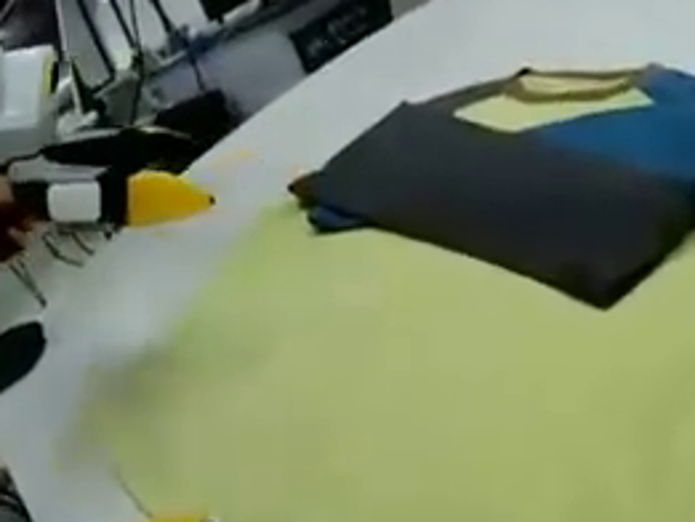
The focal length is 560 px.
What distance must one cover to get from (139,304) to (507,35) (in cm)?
48.7

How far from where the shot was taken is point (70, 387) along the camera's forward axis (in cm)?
40.6

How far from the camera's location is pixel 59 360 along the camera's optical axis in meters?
0.46

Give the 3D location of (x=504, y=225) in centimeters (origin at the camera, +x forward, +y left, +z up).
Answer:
(29.3, -8.4, 2.0)

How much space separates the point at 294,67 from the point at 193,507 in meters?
2.17

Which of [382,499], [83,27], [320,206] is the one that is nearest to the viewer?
[382,499]

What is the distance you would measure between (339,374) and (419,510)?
0.298 feet

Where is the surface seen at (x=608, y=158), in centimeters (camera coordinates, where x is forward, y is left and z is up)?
(29.8, -14.9, 6.2)

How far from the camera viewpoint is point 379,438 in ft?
0.74

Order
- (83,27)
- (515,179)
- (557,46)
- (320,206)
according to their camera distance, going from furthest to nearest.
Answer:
(83,27) > (557,46) > (320,206) > (515,179)

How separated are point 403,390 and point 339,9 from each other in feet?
7.57

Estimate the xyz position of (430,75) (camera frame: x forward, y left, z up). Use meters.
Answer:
(0.583, -0.081, 0.200)

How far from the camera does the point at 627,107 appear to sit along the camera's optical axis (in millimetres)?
340

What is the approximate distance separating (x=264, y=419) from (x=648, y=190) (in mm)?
226

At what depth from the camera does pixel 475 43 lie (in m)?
0.62

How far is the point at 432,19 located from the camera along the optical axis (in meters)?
0.84

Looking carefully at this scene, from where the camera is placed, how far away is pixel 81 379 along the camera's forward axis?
1.328 feet

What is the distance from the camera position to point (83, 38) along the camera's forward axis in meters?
5.84

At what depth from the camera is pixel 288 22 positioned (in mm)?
2136

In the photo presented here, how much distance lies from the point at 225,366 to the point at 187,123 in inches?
95.49

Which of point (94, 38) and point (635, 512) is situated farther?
point (94, 38)

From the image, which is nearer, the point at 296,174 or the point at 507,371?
the point at 507,371

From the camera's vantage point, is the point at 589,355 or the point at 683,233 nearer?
the point at 589,355
